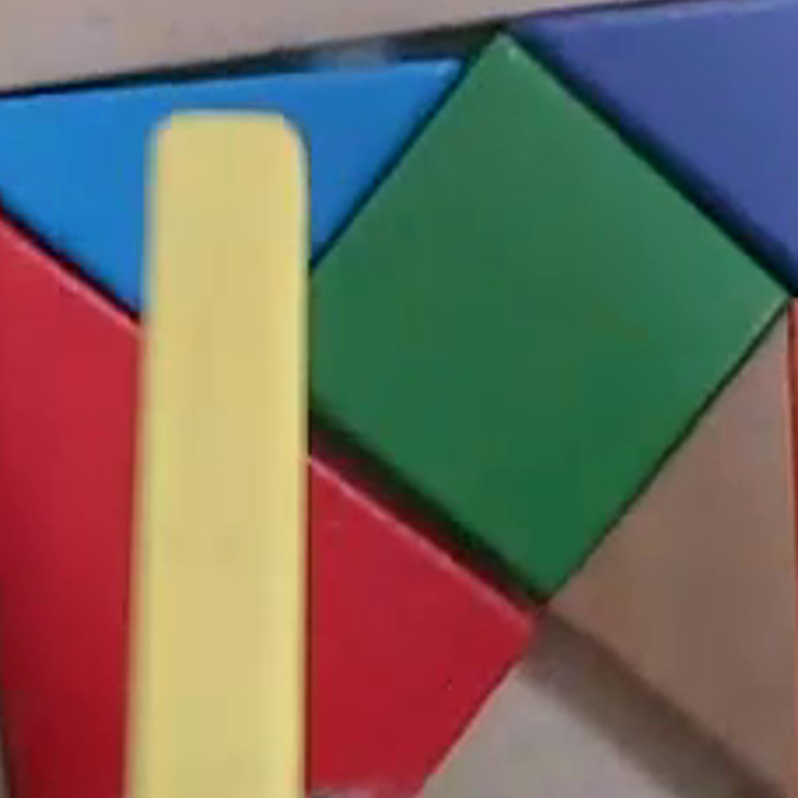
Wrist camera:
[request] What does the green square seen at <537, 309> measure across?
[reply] roughly 1.3 inches
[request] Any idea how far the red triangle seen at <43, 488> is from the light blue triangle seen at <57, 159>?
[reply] roughly 1.1 inches
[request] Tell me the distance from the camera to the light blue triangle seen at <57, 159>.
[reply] roughly 5.0 inches
